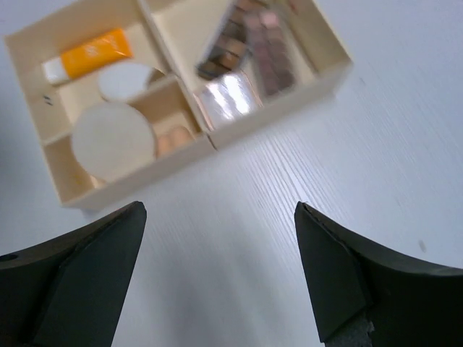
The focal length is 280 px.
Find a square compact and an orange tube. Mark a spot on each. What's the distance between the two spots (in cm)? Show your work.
Square compact: pixel (226, 98), depth ≈ 34.1 cm
Orange tube: pixel (90, 51), depth ≈ 37.3 cm
Gap in the image plane ≈ 19.6 cm
Depth gap = 37.3 - 34.1 = 3.2 cm
Distance = √(gap in the image plane² + depth gap²) = √(19.6² + 3.2²) = 19.9 cm
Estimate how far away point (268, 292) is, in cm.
32.2
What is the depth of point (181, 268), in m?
0.34
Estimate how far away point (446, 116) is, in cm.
34.1
